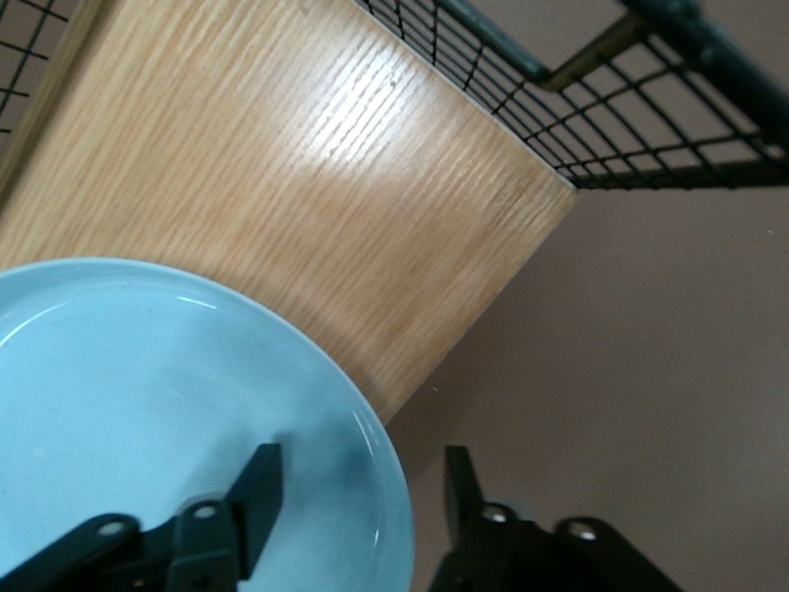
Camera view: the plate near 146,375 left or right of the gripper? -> Left.
